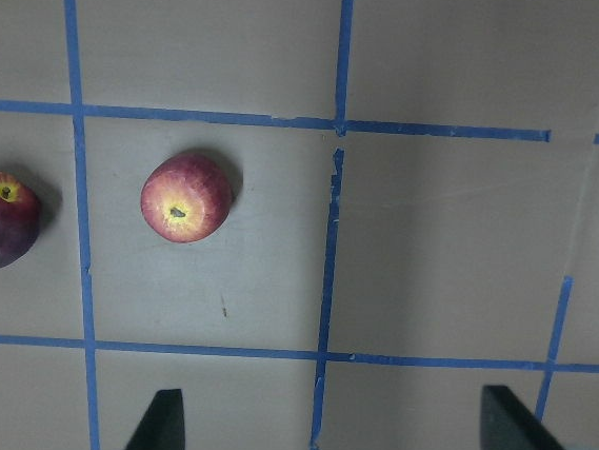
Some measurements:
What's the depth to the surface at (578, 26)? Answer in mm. Roughly 426 millimeters.
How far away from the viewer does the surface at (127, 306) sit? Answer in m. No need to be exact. The surface at (127, 306) sits about 0.49 meters away.
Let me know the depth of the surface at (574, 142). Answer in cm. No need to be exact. Roughly 45 centimeters.
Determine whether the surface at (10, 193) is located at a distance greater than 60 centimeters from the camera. no
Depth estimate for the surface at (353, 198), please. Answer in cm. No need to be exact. Looks like 46 centimeters.
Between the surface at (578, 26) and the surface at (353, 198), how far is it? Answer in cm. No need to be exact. My estimate is 24 centimeters.
